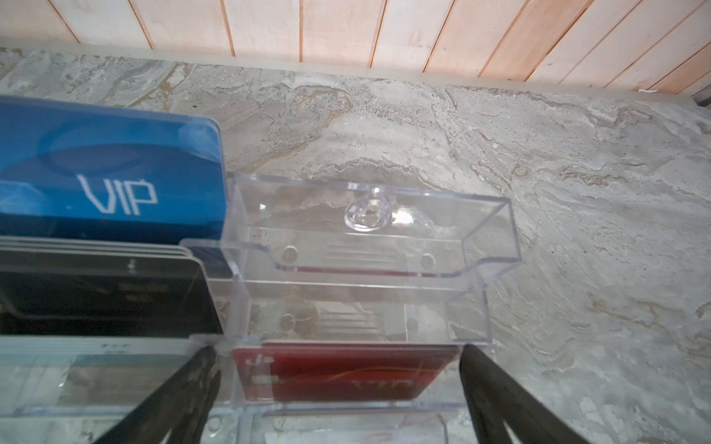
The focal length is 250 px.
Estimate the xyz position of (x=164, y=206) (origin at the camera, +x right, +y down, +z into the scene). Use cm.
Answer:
(-5.5, -0.3, 8.0)

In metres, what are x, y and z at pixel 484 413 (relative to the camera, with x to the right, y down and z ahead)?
(0.050, 0.062, 0.084)

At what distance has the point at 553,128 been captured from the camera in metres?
0.257

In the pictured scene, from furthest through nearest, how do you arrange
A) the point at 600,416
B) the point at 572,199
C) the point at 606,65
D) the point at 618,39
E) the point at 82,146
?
the point at 606,65 → the point at 618,39 → the point at 572,199 → the point at 600,416 → the point at 82,146

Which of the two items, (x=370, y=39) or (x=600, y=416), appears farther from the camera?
(x=370, y=39)

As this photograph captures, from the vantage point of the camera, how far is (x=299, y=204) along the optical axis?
187 millimetres

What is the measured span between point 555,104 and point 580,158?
0.217 feet

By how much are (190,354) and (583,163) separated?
349 millimetres

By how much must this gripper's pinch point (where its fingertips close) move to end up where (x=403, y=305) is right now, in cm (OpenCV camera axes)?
(4.6, 0.6, 7.7)

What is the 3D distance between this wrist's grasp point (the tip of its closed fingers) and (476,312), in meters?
0.130

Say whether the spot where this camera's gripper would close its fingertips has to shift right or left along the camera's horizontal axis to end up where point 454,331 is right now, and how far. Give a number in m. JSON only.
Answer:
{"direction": "right", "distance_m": 0.081}

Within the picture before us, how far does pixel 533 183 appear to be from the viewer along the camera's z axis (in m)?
0.227

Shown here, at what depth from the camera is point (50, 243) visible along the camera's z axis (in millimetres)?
68

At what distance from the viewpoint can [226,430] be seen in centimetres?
13.3

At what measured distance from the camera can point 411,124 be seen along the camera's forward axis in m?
0.231

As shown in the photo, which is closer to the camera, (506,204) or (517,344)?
(517,344)

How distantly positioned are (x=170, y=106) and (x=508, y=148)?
302mm

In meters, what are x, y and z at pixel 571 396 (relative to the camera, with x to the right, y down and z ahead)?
(0.157, 0.112, 0.166)

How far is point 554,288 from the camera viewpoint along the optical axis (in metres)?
0.193

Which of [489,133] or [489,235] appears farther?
[489,133]

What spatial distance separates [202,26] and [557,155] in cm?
36.2

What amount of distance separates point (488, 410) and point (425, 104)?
23.2cm

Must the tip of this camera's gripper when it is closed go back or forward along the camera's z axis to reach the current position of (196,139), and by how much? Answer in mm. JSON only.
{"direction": "back", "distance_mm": 22}

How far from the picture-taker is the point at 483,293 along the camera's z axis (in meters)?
0.182

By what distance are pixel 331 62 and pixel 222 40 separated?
0.110 metres

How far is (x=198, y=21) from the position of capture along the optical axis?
9.12 inches

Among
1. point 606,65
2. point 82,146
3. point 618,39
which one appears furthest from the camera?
point 606,65
